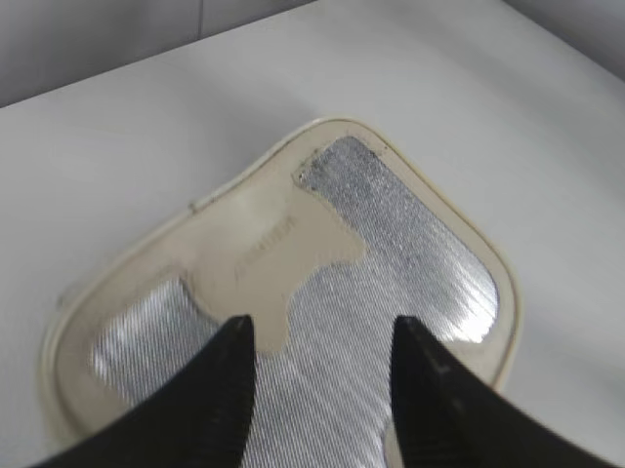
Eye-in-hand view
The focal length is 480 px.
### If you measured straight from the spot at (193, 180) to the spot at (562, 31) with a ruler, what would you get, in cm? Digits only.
56.1

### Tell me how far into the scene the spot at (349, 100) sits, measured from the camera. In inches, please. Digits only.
20.1

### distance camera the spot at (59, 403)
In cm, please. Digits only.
28.2

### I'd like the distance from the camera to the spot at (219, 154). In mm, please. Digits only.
426

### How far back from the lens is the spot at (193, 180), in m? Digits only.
0.402

